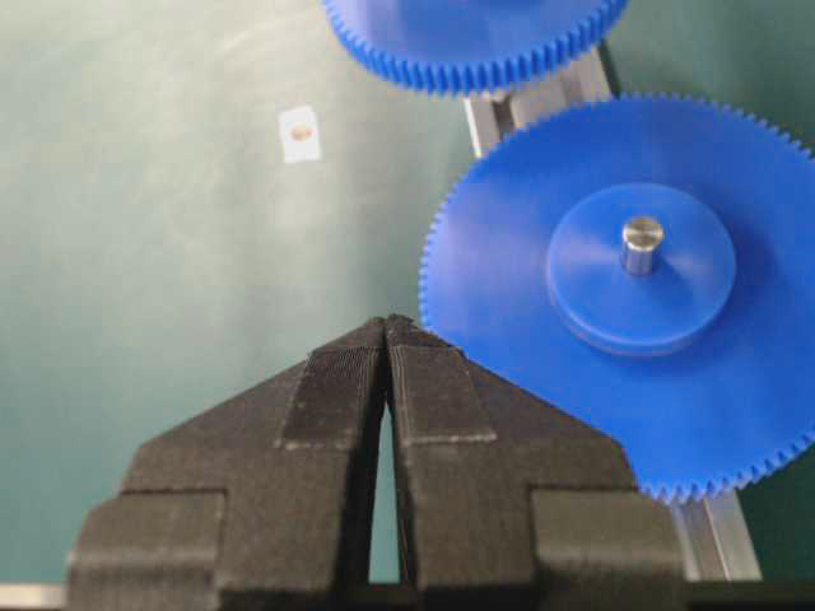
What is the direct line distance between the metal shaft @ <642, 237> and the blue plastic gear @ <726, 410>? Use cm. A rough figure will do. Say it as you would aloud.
Six centimetres

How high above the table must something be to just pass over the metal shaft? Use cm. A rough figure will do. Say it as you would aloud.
Eight centimetres

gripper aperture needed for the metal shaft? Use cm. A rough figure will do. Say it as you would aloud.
One centimetre

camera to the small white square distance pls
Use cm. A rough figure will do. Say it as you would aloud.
Forty centimetres

